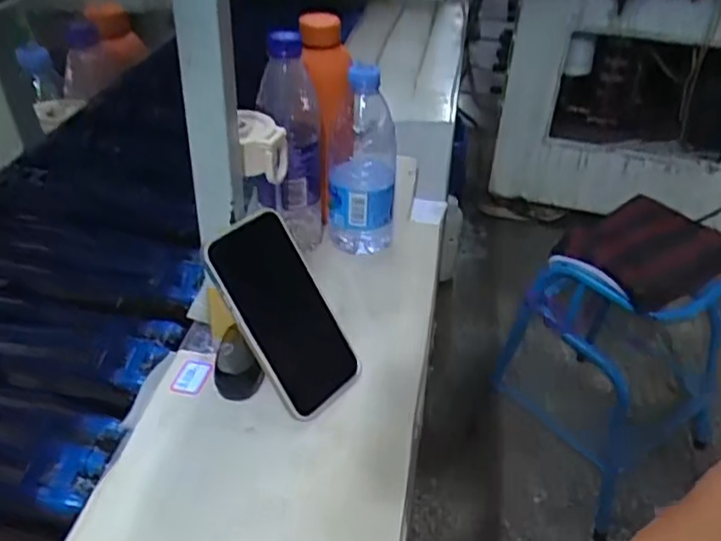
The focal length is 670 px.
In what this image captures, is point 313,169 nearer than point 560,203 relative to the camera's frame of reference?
Yes

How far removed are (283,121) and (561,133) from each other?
1.601 meters

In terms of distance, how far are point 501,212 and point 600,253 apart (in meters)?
1.038

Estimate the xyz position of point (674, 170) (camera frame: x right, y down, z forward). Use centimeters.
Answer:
(94.6, -30.0, 201.2)

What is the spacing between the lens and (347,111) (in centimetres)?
65.2

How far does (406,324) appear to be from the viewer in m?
0.677

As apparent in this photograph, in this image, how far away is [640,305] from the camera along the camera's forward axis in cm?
110.9

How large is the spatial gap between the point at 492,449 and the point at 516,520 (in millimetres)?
137

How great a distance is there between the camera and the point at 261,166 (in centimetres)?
55.3

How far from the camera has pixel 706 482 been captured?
1.297 ft

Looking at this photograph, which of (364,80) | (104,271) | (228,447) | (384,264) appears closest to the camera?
(228,447)

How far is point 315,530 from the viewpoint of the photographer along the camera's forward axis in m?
0.457

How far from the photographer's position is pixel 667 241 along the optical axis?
1.276 m

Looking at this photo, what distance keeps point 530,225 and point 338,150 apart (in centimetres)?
169.0

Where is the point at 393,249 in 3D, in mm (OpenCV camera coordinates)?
(37, -24, 759)

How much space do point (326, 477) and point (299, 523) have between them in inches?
1.79

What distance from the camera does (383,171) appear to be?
69.3 centimetres

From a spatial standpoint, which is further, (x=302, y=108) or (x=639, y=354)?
(x=639, y=354)

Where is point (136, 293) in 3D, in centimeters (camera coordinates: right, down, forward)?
(-27.4, 2.9, 81.7)

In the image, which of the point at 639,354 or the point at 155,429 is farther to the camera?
the point at 639,354

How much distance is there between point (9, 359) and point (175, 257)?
21.6 centimetres

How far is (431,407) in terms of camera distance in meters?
1.371

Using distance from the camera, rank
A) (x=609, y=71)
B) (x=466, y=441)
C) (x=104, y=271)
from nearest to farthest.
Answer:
1. (x=104, y=271)
2. (x=466, y=441)
3. (x=609, y=71)
